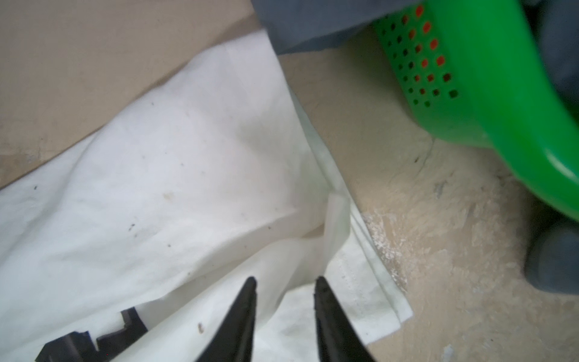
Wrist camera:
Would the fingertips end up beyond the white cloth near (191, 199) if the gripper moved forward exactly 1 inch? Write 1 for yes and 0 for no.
0
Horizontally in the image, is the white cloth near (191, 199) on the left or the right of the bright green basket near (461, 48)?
left
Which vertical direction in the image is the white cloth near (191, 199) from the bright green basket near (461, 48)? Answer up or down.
down
